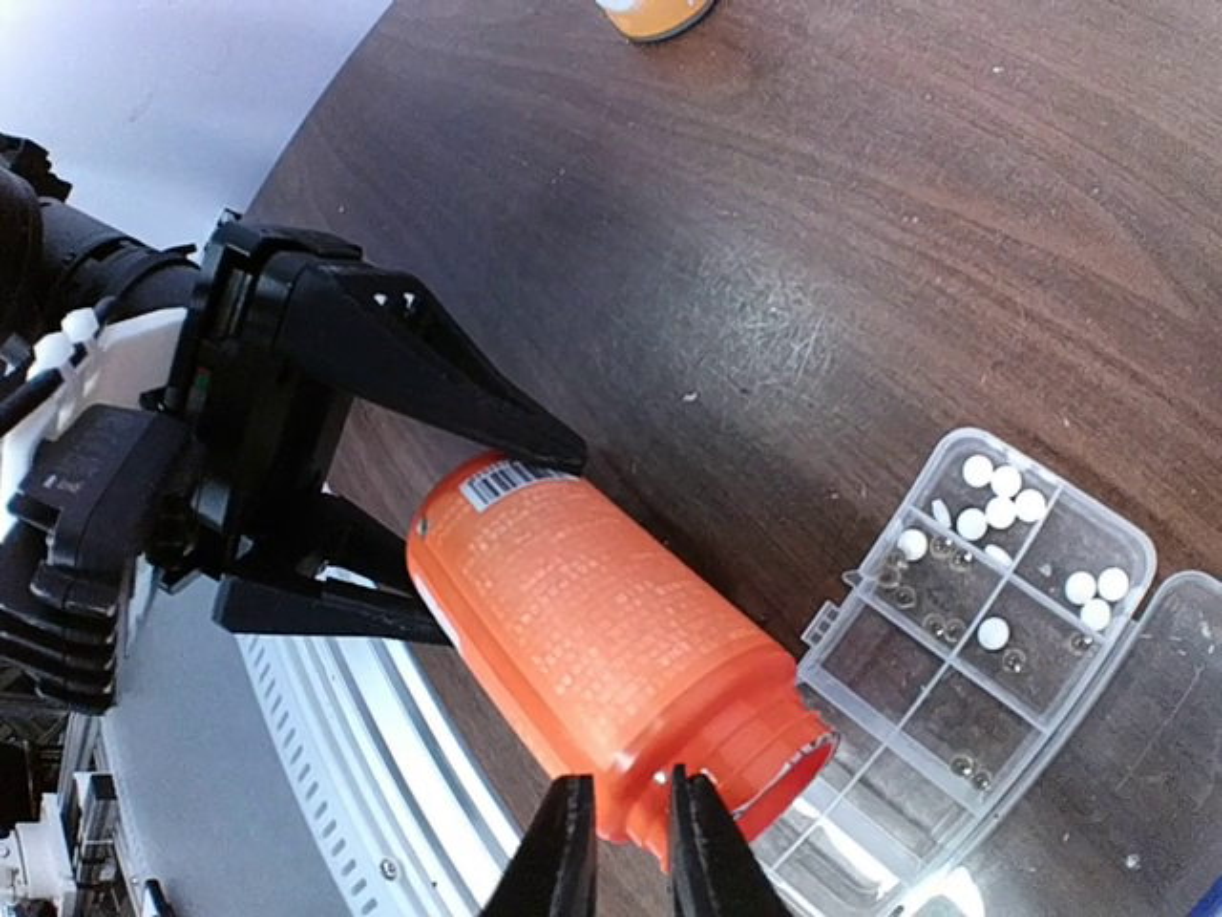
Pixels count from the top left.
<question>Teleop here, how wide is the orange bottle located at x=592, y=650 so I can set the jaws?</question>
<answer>About 4.8cm across.</answer>
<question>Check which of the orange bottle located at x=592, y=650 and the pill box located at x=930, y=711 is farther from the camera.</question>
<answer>The pill box is more distant.</answer>
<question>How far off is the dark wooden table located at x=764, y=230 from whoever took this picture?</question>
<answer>I'd estimate 20.9cm.</answer>
